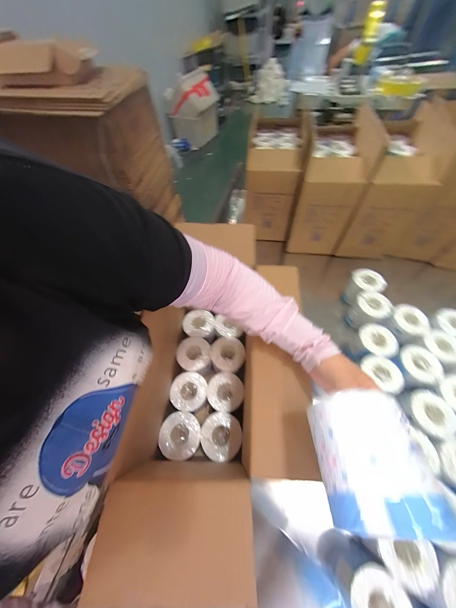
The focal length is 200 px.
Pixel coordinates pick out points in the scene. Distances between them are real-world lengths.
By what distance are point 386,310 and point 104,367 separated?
0.769 meters

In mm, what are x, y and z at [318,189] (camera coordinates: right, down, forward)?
(311, -396, 699)

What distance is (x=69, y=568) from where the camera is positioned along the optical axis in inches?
14.91

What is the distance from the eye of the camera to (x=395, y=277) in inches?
40.00

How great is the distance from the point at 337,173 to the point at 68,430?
0.861 metres

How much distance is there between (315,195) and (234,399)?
72.8cm

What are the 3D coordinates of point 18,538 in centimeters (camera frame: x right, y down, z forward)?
(-15.6, 17.4, 15.0)

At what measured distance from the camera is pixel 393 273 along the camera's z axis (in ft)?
3.293

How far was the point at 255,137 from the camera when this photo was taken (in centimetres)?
86.5

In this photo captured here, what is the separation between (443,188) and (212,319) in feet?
2.726

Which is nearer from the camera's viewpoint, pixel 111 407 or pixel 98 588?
pixel 111 407

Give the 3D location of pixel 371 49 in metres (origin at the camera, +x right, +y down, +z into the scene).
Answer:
(1.186, -2.103, 1.674)

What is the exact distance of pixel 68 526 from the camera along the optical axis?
0.178 m

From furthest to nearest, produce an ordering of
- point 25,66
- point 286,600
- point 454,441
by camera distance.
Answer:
point 25,66, point 454,441, point 286,600

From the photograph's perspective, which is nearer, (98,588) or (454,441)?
(98,588)

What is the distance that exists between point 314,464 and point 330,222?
0.814 meters

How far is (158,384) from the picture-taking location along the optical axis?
0.560 m

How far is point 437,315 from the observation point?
0.639 m

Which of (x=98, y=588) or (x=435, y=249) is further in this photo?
(x=435, y=249)

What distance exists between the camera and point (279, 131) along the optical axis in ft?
2.856

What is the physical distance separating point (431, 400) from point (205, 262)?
662 millimetres

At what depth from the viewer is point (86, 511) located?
19.0 cm

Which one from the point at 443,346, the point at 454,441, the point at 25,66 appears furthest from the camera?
the point at 25,66
